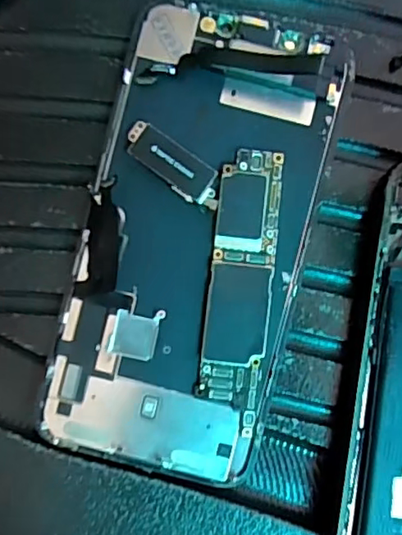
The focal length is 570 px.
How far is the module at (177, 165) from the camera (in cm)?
18.1
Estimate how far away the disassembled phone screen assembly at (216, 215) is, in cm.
18.4
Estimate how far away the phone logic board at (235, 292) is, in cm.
18.3
